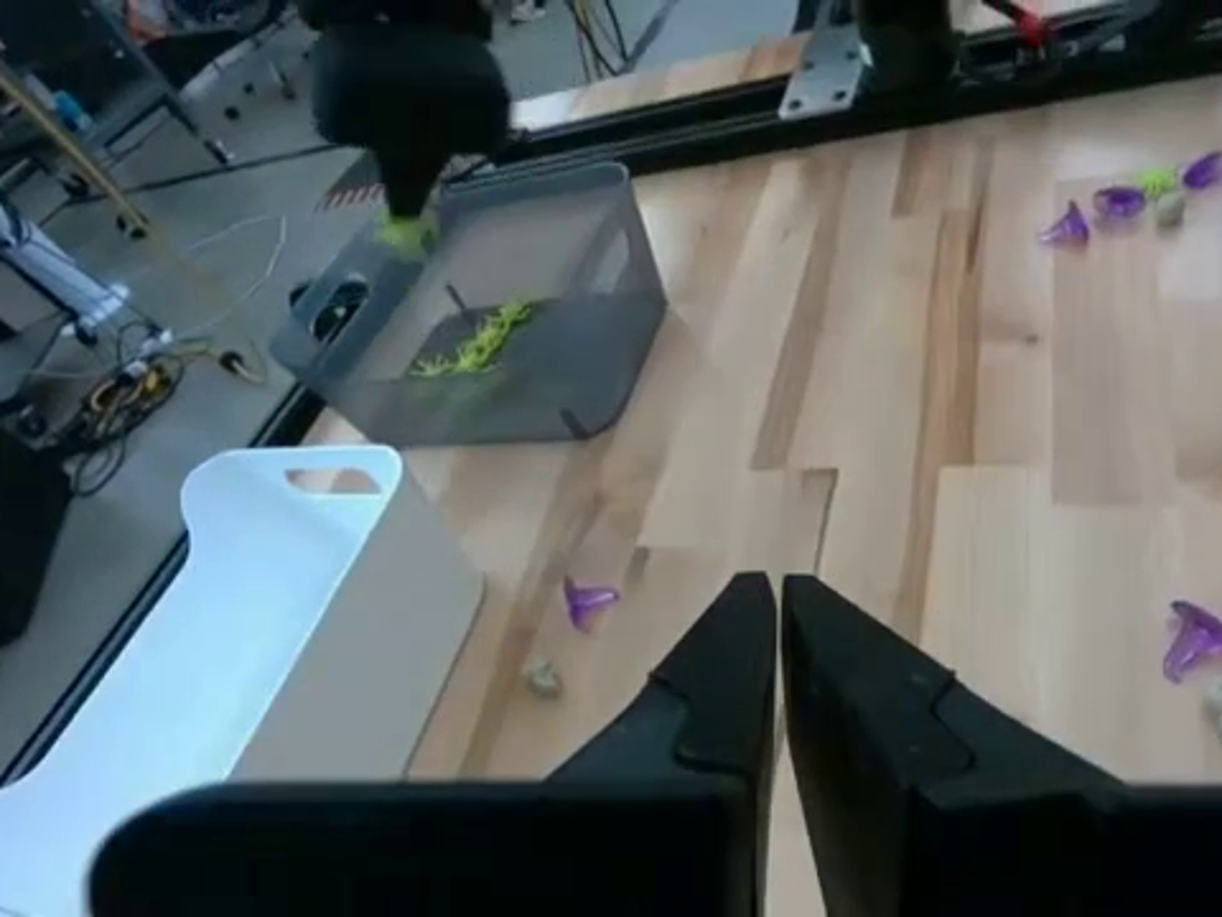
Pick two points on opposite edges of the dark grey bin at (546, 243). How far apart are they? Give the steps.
Real span ≈ 21.9 cm
Edge pixels: (275, 358), (663, 288)
Apparent span = √((663 − 275)² + (358 − 288)²) = 394 px
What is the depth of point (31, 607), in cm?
204.6
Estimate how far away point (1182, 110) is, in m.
0.44
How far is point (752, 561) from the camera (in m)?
0.35
